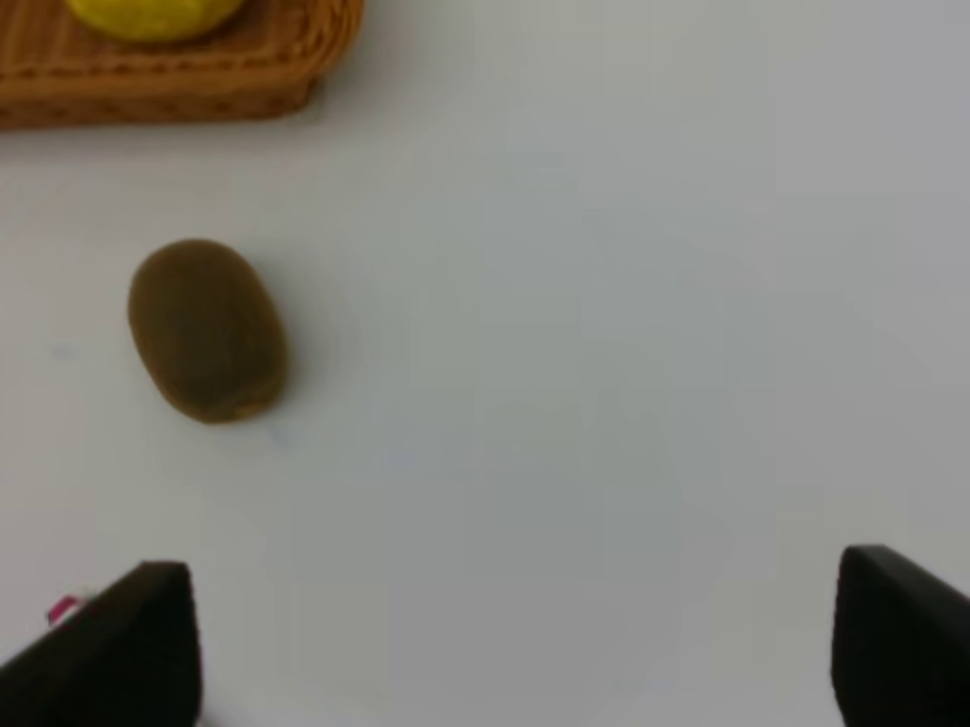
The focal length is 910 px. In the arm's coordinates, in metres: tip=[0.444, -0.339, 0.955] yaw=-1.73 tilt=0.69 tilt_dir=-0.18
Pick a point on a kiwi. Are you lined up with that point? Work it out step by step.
Kiwi: at (206, 327)
Where the gripper would land, going straight down: (482, 633)
Gap right in the image ≈ -0.103 m
Gap up in the image ≈ 0.111 m
Image right, in the arm's axes = (cos(yaw), sin(yaw)) = (cos(-1.73), sin(-1.73)) = (-0.159, -0.987)
Image up, in the arm's axes = (-sin(yaw), cos(yaw)) = (0.987, -0.159)
Move = gap right × image right + gap up × image up = -0.103 × (-0.159, -0.987) + 0.111 × (0.987, -0.159) = (0.126, 0.084) m
Target = tip + move = (0.444, -0.339) + (0.126, 0.084) = (0.570, -0.255) m
Length of the move = √(0.126² + 0.084²) = 0.151 m
Lined up (within 0.02 m)? 0.151 ≥ 0.02, so no
